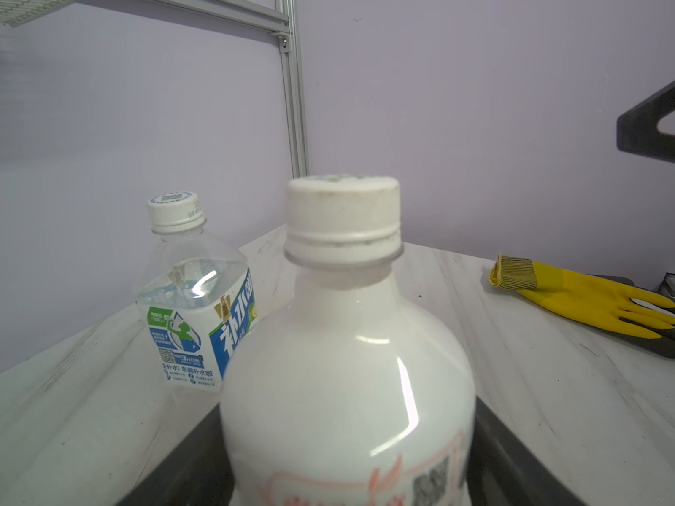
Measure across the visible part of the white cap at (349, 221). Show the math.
Real size ≈ 2.7 cm
Endpoints: (287, 221), (400, 221)
Size in pixels = 400 − 287 = 113 px
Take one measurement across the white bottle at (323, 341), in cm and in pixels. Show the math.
Real size ≈ 6.0 cm
Endpoints: (246, 341), (457, 341)
Size in pixels = 457 − 246 = 211 px
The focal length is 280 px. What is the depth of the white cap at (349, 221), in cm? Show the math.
Depth = focal length × real size ÷ size in pixels = 280 × 2.7 ÷ 113 = 6.7 cm
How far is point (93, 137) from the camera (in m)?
0.37
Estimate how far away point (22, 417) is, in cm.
26.7
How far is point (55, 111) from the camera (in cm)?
33.4
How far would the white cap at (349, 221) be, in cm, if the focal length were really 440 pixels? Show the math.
Depth = focal length × real size ÷ size in pixels = 440 × 2.7 ÷ 113 = 10.5 cm
